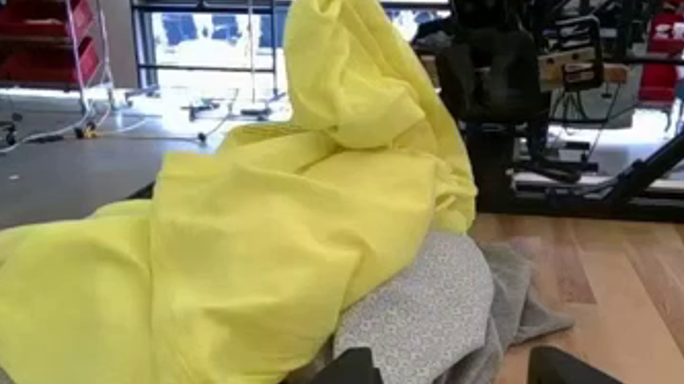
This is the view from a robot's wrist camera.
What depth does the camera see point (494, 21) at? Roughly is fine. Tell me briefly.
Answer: The camera is 550 mm from point (494, 21).
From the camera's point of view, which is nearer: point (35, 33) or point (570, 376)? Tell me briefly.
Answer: That's point (570, 376).
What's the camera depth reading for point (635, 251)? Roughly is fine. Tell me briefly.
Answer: That's 584 mm.
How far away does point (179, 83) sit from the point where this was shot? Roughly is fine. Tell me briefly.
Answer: Close to 4459 mm.
